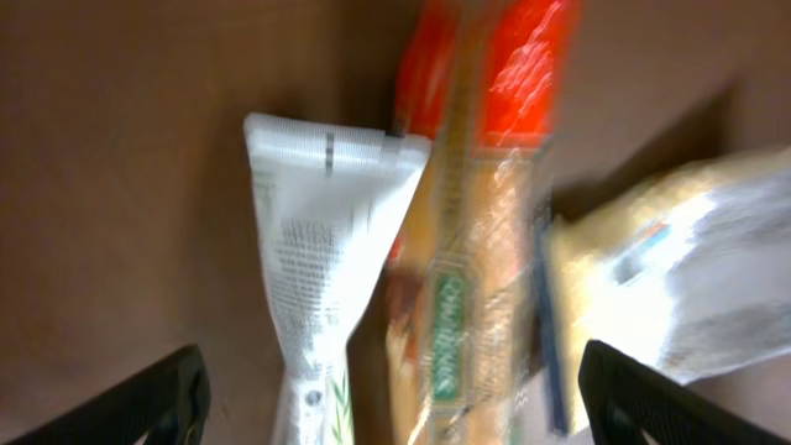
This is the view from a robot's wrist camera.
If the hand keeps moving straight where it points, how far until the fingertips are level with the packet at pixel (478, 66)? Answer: approximately 78 mm
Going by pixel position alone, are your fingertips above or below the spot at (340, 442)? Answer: above
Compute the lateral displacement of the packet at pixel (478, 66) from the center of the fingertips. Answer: right 29 mm
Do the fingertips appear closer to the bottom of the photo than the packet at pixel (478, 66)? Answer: yes
